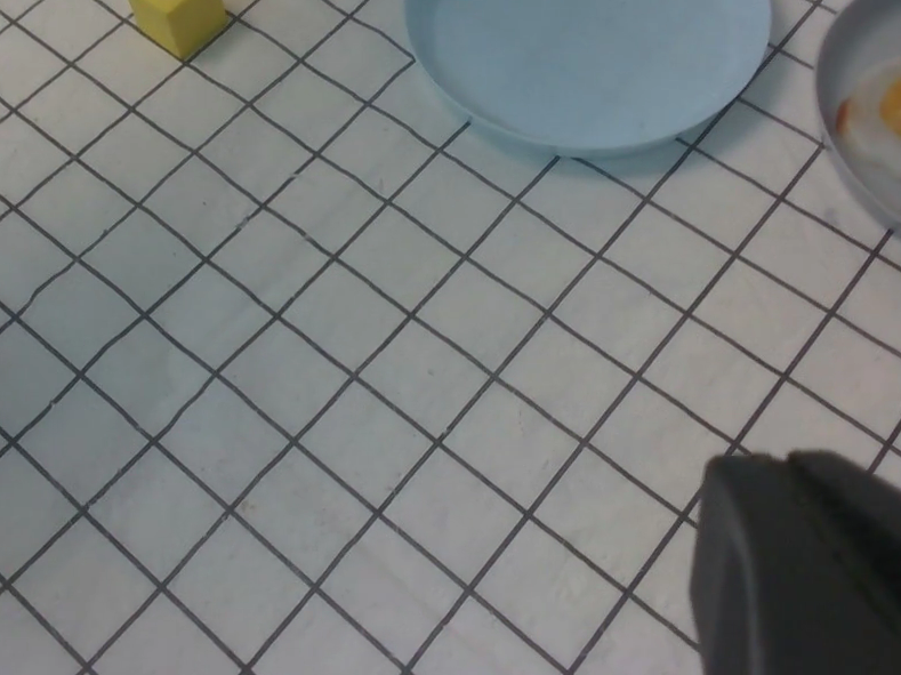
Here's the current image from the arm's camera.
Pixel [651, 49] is 0.00m above the tabletop.
